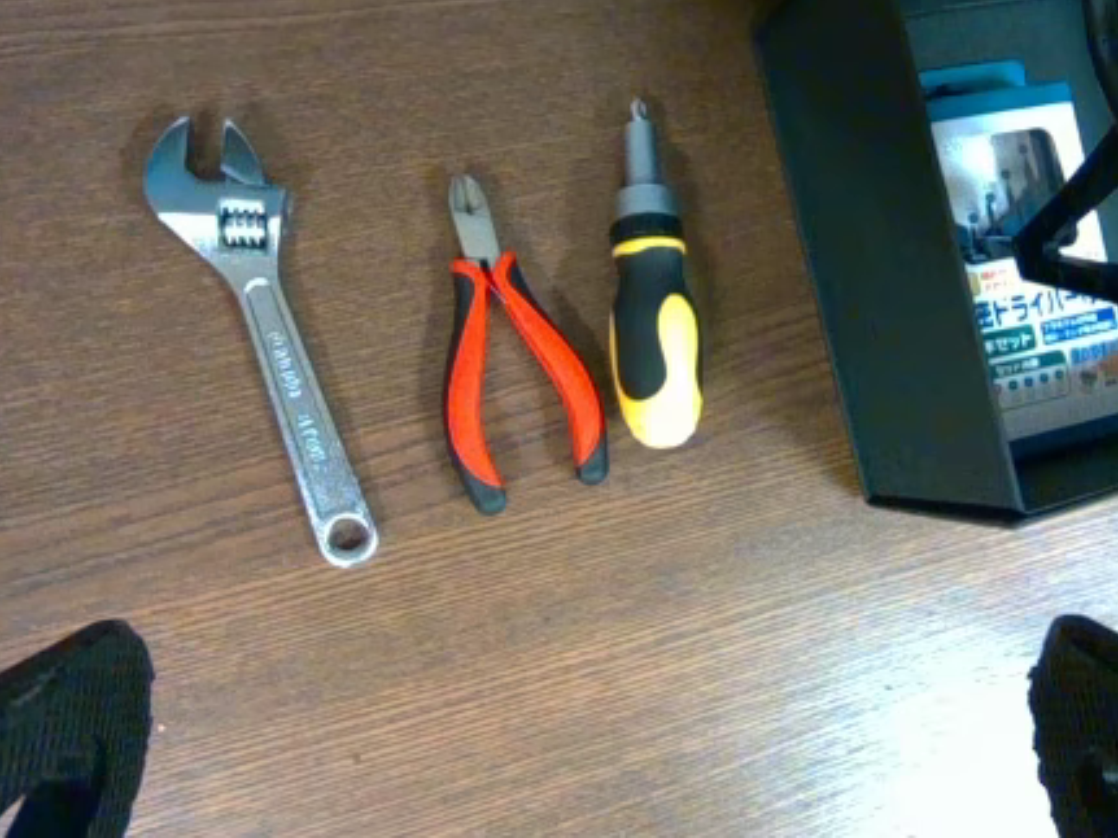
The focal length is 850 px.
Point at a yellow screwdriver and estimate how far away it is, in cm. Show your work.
Location: (652, 320)
Edge pixels: (645, 104), (659, 447)
Apparent size = sqrt((659 - 645)**2 + (447 - 104)**2) = 343 px
Real size ~ 11.9 cm
Depth = focal length * real size / apparent size = 850 * 11.9 / 343 = 29.5 cm
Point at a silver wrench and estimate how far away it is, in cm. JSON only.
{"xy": [221, 214], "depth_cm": 26.0}
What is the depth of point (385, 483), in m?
0.28
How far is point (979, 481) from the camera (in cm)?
24.3
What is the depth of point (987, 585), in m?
0.32
